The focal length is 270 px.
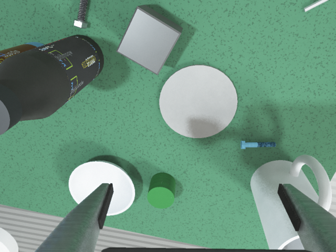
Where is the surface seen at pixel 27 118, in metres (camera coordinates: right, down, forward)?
(-0.097, -0.005, 0.189)

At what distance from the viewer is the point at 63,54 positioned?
0.725 ft

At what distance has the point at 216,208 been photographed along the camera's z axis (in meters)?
0.374

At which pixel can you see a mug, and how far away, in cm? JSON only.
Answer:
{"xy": [272, 204], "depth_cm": 28.1}

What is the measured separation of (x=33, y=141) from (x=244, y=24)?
11.36 inches

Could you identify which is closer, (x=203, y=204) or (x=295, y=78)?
(x=295, y=78)

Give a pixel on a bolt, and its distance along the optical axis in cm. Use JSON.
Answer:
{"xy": [256, 144], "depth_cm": 31.9}

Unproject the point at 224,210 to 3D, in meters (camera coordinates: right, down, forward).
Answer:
(0.078, 0.116, 0.374)

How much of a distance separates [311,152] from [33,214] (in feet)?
1.296

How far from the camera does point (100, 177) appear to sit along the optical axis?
0.362m

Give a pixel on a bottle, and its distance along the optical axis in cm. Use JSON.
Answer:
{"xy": [46, 78], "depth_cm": 18.9}

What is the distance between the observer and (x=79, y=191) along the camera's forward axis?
0.360 m

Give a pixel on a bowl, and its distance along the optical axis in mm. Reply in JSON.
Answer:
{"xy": [98, 175], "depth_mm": 361}

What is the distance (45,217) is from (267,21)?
0.395 meters

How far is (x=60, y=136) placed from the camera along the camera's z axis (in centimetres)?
34.4

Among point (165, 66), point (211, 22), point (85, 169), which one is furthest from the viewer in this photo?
point (85, 169)

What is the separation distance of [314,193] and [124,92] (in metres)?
0.231

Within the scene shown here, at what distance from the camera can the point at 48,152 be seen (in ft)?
1.169

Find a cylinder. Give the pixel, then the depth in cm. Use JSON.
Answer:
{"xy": [161, 190], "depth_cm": 33.1}

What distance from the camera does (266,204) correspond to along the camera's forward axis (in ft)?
0.950

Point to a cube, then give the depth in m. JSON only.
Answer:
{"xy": [149, 39], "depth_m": 0.242}

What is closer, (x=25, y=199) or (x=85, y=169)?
(x=85, y=169)

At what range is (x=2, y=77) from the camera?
0.173 metres
